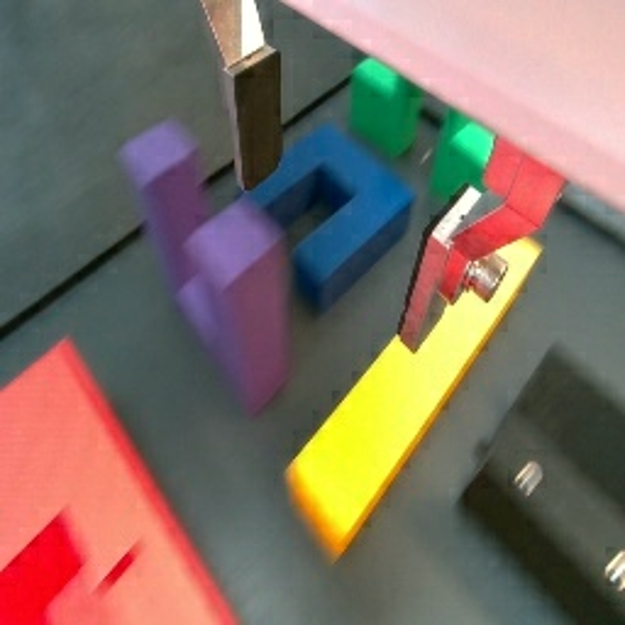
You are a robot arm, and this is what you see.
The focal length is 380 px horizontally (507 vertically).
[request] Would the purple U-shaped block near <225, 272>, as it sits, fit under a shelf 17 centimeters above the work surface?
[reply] Yes.
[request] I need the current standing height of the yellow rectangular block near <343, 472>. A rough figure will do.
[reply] It's 4 centimeters tall.
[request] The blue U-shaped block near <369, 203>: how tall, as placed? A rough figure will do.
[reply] It's 3 centimeters tall.
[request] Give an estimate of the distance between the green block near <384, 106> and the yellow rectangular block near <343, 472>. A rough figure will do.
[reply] I'd say 26 centimeters.
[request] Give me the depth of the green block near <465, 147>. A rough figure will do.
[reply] It's about 30 centimeters away.
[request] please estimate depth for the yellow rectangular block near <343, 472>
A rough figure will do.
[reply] It's 19 centimeters away.
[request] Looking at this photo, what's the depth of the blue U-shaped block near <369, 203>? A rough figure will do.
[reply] It's 29 centimeters away.
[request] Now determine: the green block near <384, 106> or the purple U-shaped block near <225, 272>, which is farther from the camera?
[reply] The green block is further away.
